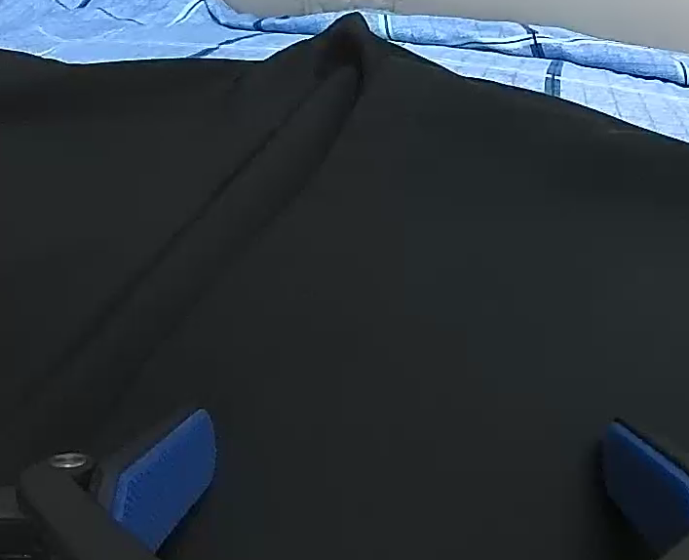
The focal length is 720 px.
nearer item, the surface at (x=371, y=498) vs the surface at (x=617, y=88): The surface at (x=371, y=498)
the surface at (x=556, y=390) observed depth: 15.1 centimeters
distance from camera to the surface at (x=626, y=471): 12.0 centimeters
